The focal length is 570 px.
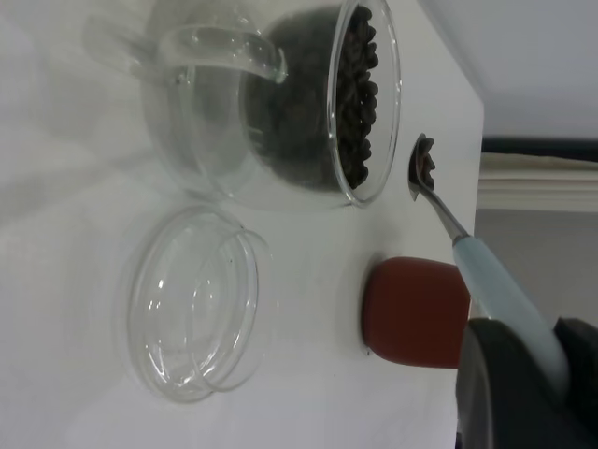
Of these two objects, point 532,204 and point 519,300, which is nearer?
point 519,300

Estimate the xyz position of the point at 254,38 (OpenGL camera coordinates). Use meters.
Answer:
(-0.016, 0.060, -0.179)

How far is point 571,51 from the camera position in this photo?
69.7cm

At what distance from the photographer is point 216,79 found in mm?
243

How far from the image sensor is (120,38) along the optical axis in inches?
8.82

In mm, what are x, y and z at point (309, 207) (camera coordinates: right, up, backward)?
(3, 16, -383)

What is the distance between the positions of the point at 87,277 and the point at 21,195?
42mm

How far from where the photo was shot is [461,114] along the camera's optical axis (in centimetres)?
76.7

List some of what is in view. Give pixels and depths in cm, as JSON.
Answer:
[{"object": "spoon bowl", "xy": [422, 168], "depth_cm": 22.2}]

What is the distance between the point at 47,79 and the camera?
0.197m

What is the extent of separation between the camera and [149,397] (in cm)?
25.6

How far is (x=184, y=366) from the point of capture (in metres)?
0.276

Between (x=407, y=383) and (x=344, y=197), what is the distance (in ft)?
1.501

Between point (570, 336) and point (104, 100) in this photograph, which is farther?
point (104, 100)

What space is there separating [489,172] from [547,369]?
4.328 ft

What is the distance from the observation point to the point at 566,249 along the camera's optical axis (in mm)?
1388

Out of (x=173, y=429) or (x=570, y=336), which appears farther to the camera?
(x=173, y=429)

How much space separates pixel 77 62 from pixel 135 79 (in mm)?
29
